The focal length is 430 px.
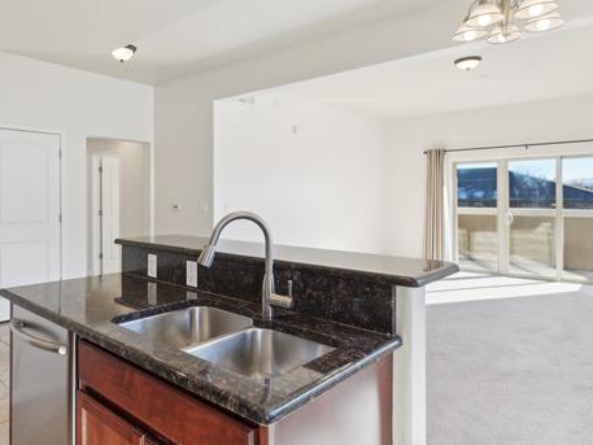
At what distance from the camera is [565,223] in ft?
22.8

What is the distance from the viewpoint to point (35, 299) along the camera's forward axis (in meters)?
1.54

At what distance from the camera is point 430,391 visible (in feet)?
9.83

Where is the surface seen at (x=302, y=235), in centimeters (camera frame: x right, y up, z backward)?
(4, -17, -610)

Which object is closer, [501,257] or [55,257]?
[55,257]

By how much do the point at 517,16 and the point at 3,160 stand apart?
4.10 m

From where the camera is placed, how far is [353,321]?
55.8 inches

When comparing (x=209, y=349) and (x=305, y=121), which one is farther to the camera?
(x=305, y=121)

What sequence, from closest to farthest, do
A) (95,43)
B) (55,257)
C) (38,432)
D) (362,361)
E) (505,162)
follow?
(362,361) < (38,432) < (95,43) < (55,257) < (505,162)

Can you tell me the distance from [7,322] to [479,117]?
23.4 feet

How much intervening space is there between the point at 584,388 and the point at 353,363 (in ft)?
9.15

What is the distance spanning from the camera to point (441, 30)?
3119 mm

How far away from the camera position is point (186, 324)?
1.63 metres

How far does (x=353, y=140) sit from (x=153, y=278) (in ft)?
18.7

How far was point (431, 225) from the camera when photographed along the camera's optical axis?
769 centimetres

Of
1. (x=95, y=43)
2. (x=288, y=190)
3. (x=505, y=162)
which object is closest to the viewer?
(x=95, y=43)

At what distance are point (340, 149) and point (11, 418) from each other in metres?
5.91

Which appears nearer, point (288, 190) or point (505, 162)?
point (288, 190)

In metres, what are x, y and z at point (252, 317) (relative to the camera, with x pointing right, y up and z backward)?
(-0.17, -0.33, -1.50)

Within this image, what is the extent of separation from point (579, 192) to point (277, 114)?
4.50 meters

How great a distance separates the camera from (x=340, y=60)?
3610 millimetres

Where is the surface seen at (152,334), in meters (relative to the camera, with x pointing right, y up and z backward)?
(-0.54, -0.41, -1.54)

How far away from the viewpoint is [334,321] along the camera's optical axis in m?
1.45
